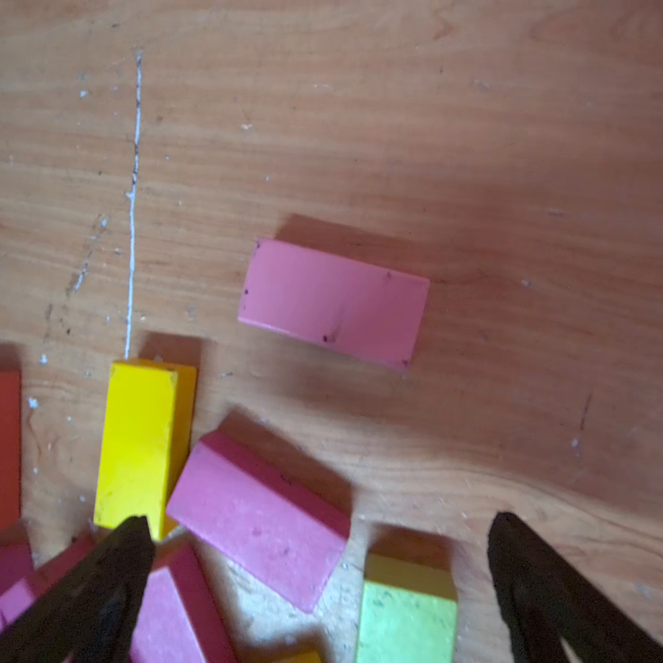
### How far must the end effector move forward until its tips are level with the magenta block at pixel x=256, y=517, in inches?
Approx. 0.9 in.

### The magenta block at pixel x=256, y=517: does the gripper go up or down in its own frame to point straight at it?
You'd move down.

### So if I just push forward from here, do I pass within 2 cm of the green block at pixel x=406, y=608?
nope

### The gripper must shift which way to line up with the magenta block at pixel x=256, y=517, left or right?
Should be left.

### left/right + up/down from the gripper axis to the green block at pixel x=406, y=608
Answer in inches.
Go 1.0 in to the right and 1.6 in down.

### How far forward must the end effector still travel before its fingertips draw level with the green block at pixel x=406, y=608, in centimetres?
0.6 cm or so.

